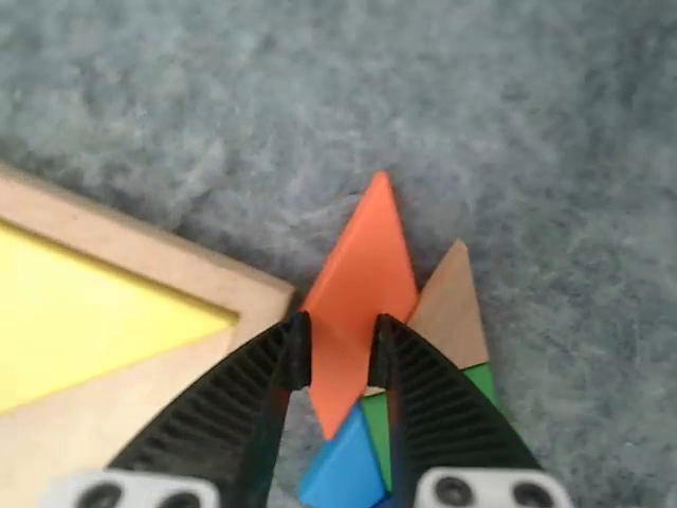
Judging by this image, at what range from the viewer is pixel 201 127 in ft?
0.377

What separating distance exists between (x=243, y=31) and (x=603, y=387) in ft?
0.437

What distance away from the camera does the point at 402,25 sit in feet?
0.361

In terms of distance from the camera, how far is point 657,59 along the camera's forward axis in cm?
11.3

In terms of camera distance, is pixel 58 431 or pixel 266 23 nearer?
pixel 266 23

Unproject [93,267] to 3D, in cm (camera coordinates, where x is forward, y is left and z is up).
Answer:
(11.4, 6.0, -0.3)

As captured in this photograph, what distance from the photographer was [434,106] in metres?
0.115

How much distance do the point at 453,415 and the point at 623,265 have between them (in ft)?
0.223

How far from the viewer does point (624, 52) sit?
0.369 ft

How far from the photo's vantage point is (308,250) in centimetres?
12.3

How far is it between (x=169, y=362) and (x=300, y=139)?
0.067 m

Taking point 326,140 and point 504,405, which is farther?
point 504,405

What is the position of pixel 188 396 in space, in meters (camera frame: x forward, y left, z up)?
(0.093, 0.031, -0.028)

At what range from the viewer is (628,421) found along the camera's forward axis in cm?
13.8

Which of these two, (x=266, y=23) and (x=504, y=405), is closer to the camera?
(x=266, y=23)

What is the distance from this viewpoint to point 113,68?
11.1 centimetres

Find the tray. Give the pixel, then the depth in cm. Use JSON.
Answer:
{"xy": [138, 243], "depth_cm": 11.4}

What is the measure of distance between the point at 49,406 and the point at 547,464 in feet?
0.465
